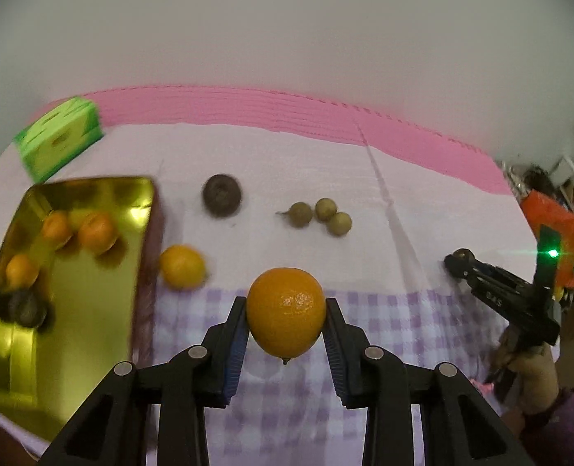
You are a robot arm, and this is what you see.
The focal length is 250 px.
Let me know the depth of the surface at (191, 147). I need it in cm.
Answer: Roughly 30.2 cm
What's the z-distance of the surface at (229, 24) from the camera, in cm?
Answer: Roughly 31.5 cm
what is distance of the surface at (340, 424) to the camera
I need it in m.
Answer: Roughly 0.159 m
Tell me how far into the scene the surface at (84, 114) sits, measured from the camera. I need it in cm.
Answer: Roughly 23.4 cm
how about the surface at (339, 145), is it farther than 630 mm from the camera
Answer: No
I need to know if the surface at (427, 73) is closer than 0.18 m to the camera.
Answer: No
